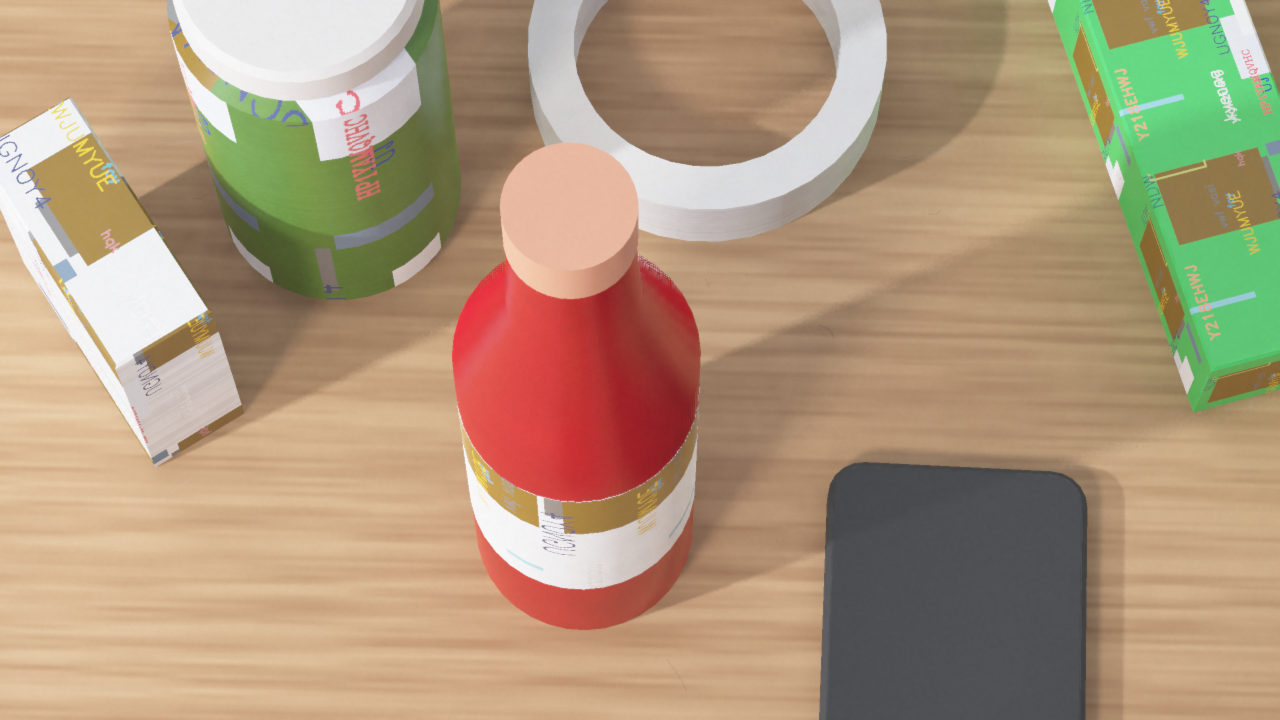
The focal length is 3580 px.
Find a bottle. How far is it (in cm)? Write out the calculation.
Location: (578, 399)
Endpoints: (455, 386), (699, 386)
Apparent size = 699 − 455 = 244 px
True size ≈ 5.8 cm
Depth = focal length × true size ÷ apparent size = 3580 × 5.8 ÷ 244 = 85.1 cm
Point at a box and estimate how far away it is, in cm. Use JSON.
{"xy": [115, 283], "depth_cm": 92.8}
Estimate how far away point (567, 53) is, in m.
1.014
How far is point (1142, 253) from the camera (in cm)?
101.2
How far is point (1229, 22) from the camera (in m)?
1.005
